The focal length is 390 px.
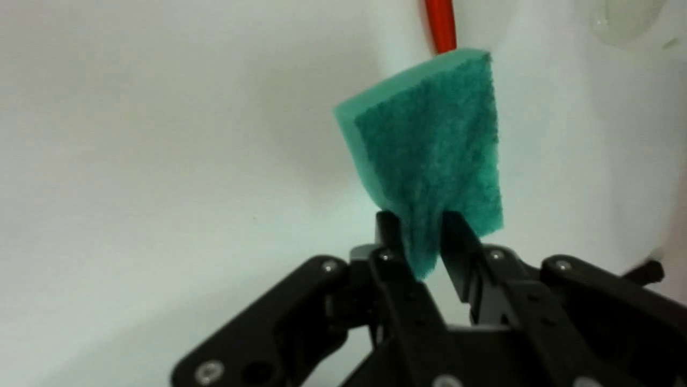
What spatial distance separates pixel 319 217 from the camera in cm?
23.0

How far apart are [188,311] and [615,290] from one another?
206mm

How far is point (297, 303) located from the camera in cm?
10.2

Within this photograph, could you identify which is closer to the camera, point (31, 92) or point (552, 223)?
point (31, 92)

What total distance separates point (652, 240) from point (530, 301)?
304 mm

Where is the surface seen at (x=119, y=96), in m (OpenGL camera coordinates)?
(-0.105, 0.046, -0.182)

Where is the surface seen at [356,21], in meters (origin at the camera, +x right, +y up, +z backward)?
(0.005, 0.089, -0.201)

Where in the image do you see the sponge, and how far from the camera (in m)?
(430, 135), 0.149 m

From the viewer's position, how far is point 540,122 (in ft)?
0.831

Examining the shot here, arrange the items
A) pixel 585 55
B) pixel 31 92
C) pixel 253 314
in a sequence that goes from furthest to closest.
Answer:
pixel 585 55
pixel 31 92
pixel 253 314

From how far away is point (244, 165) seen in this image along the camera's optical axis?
20.8 cm

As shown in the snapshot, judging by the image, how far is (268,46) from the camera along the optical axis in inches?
7.59

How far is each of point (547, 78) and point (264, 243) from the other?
0.199 meters

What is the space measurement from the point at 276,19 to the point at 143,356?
19.9 cm

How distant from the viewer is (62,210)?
19.0 centimetres

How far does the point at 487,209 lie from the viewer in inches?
6.76

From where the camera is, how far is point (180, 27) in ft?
0.590

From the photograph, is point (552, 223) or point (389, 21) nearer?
point (389, 21)
